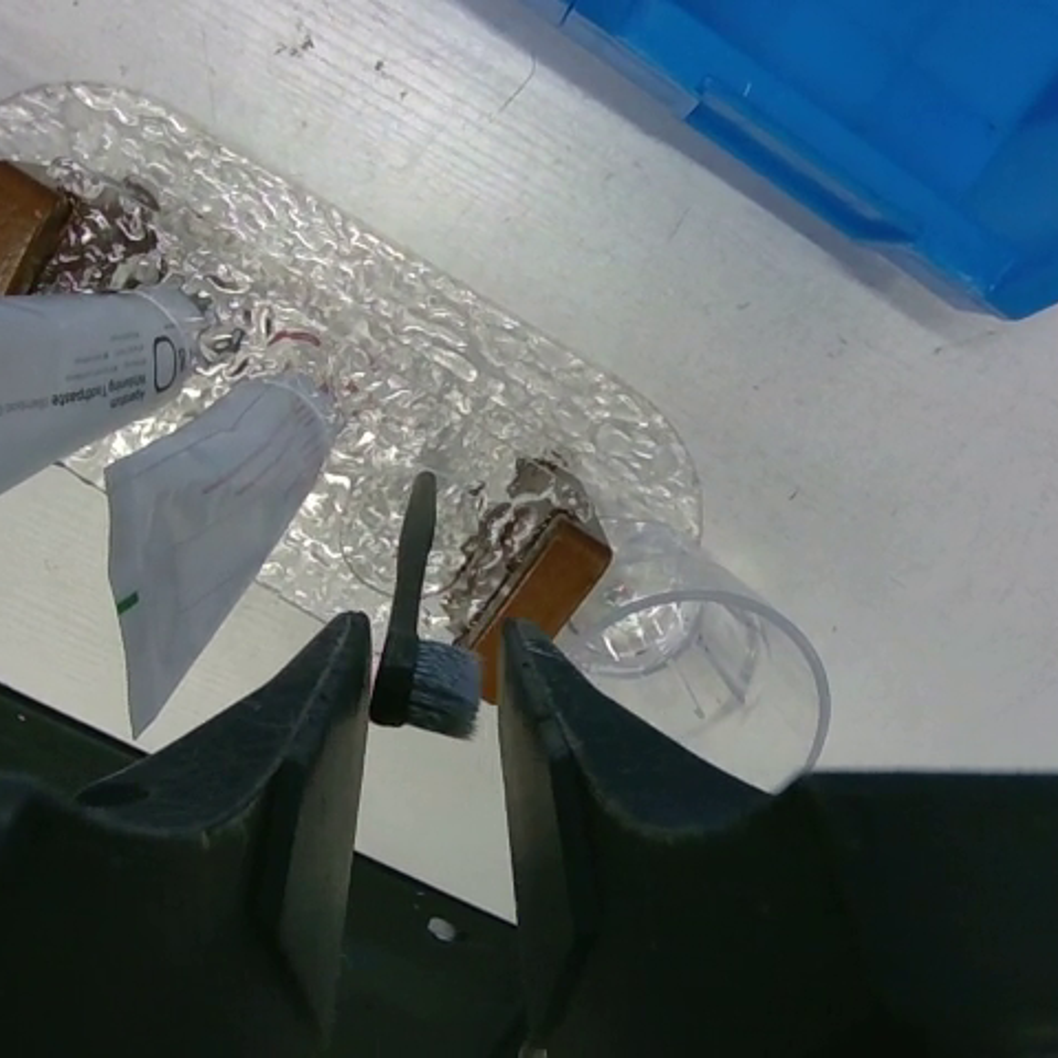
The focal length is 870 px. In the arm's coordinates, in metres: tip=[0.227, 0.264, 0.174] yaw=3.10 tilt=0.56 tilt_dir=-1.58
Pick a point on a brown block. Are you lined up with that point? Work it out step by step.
Brown block: pixel (14, 221)
Going straight down, the gripper lands at: (448, 435)
Error right in the image ≈ -0.107 m
Error up in the image ≈ 0.071 m
Image right, in the arm's axes = (cos(yaw), sin(yaw)) = (cos(3.10), sin(3.10)) = (-0.999, 0.042)
Image up, in the arm's axes = (-sin(yaw), cos(yaw)) = (-0.042, -0.999)
Move = error right * image right + error up * image up = -0.107 * (-0.999, 0.042) + 0.071 * (-0.042, -0.999) = (0.104, -0.075) m
New position = tip + move = (0.227, 0.264) + (0.104, -0.075) = (0.331, 0.189) m
Distance to move = sqrt(0.104^2 + (-0.075)^2) = 0.128 m
Lined up (within 0.02 m)? 0.128 >= 0.02, so no
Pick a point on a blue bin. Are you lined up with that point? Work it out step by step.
Blue bin: pixel (973, 137)
Going straight down, the gripper lands at: (448, 435)
Error right in the image ≈ 0.167 m
Error up in the image ≈ 0.099 m
Image right, in the arm's axes = (cos(yaw), sin(yaw)) = (cos(3.10), sin(3.10)) = (-0.999, 0.042)
Image up, in the arm's axes = (-sin(yaw), cos(yaw)) = (-0.042, -0.999)
Move = error right * image right + error up * image up = 0.167 * (-0.999, 0.042) + 0.099 * (-0.042, -0.999) = (-0.171, -0.092) m
New position = tip + move = (0.227, 0.264) + (-0.171, -0.092) = (0.056, 0.172) m
Distance to move = sqrt((-0.171)^2 + (-0.092)^2) = 0.194 m
Lined up (within 0.02 m)? 0.194 >= 0.02, so no
